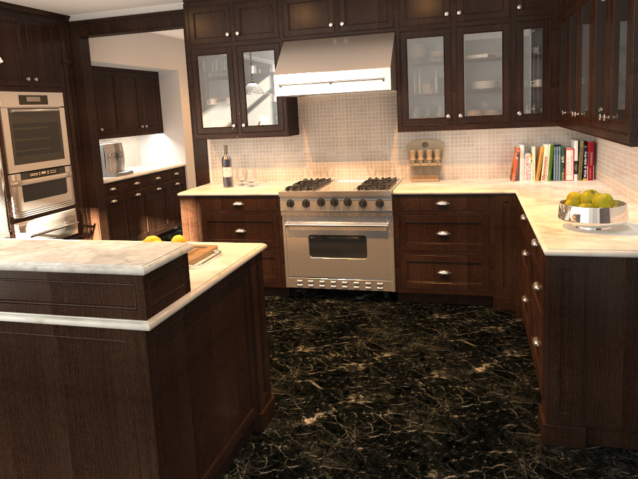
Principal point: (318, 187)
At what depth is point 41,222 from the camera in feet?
16.6

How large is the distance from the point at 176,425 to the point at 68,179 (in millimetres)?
4034

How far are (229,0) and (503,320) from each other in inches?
132

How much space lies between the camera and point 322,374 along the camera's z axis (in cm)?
326

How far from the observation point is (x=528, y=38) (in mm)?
4107

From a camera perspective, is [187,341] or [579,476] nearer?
[187,341]

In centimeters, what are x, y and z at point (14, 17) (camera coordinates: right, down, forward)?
(-266, -149, 480)

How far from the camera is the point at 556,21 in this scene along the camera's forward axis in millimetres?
4034

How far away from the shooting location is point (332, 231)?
14.4 feet

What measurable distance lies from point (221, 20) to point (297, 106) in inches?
38.7

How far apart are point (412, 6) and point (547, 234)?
93.4 inches

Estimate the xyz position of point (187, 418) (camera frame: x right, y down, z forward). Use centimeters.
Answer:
(-49, 86, 205)

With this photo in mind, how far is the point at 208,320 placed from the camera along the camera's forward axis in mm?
2223

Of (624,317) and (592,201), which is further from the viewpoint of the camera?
(592,201)

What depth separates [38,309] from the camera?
6.17 ft

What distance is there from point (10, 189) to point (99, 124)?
1721mm

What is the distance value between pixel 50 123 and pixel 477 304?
4.16 meters

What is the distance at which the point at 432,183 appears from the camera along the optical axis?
4522 millimetres

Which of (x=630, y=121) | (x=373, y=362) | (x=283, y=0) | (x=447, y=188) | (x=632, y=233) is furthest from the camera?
(x=283, y=0)

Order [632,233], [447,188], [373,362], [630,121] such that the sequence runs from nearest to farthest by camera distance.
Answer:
1. [630,121]
2. [632,233]
3. [373,362]
4. [447,188]

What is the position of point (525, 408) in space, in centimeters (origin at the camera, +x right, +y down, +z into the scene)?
(105, 112, 279)

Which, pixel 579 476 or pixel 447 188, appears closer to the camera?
pixel 579 476

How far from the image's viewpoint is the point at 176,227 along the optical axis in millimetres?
7582
